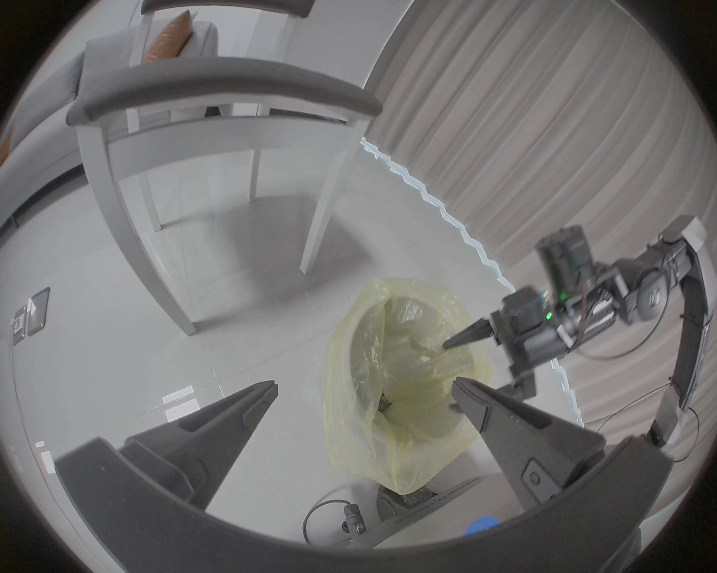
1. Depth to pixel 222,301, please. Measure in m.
0.400 m.
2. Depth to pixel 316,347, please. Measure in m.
0.442 m.
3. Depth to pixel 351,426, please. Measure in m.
0.175 m.
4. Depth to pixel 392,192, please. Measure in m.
1.121 m.
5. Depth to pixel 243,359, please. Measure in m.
0.359 m.
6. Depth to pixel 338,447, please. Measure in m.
0.178 m.
